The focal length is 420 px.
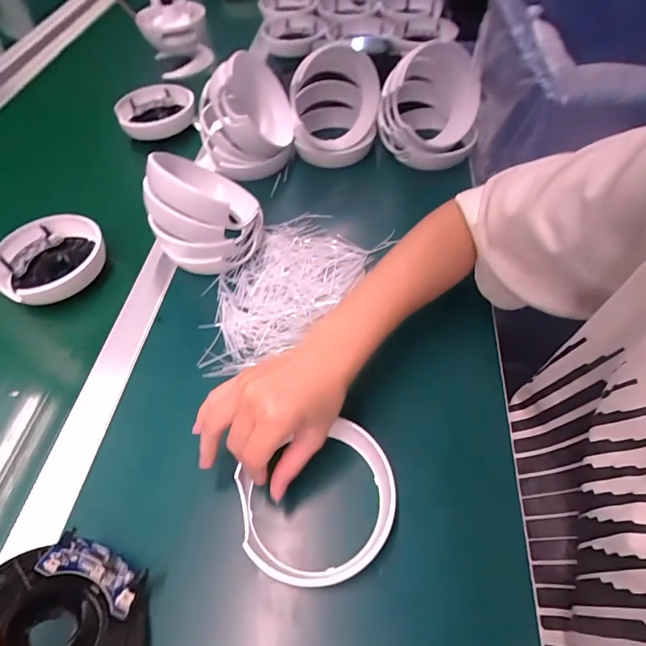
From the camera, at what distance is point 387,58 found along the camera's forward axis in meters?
0.691

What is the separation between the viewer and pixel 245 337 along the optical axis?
412 millimetres

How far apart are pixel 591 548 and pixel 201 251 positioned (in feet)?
1.332

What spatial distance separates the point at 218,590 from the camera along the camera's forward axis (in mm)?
305

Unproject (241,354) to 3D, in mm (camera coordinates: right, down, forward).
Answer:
(-79, 30, 404)

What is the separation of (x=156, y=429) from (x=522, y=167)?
0.371m

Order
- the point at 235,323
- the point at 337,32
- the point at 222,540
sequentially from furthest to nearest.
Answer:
the point at 337,32
the point at 235,323
the point at 222,540

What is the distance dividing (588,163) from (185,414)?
0.369m

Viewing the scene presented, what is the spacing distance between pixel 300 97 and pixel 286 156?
0.319ft

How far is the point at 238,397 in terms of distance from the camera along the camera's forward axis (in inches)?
11.10

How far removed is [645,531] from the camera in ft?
0.731

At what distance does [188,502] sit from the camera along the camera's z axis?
0.344m

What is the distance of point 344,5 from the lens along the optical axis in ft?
2.680

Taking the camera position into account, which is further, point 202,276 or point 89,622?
point 202,276

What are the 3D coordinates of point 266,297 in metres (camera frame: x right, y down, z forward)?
(-0.060, -0.027, 0.438)

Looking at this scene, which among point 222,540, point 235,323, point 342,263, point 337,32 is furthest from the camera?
point 337,32

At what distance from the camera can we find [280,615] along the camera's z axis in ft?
0.948

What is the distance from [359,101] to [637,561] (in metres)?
0.588

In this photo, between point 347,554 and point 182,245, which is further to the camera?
point 182,245

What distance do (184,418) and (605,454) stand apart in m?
0.323

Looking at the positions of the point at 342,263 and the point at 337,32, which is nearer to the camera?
the point at 342,263

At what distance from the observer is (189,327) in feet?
1.409

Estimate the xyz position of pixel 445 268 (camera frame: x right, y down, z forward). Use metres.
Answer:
(0.106, -0.047, 0.359)
